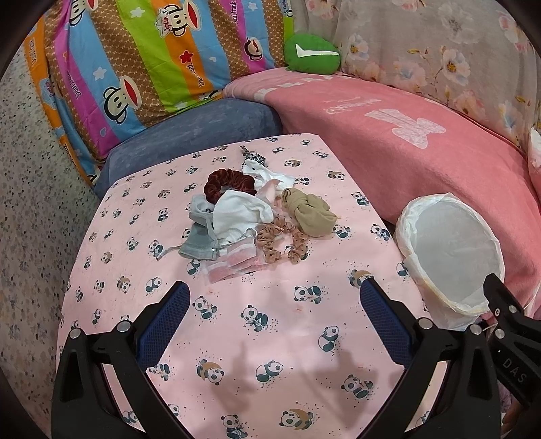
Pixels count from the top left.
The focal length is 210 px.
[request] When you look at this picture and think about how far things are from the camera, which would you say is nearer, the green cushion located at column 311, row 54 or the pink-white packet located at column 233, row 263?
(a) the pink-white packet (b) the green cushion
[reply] (a) the pink-white packet
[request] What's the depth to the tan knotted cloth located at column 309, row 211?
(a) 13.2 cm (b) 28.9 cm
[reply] (b) 28.9 cm
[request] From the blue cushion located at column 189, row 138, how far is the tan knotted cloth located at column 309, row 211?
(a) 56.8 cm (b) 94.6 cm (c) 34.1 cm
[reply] (a) 56.8 cm
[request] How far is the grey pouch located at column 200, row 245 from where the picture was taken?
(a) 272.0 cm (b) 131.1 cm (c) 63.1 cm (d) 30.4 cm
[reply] (d) 30.4 cm
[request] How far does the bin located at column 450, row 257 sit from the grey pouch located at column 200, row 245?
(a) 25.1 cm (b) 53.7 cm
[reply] (b) 53.7 cm
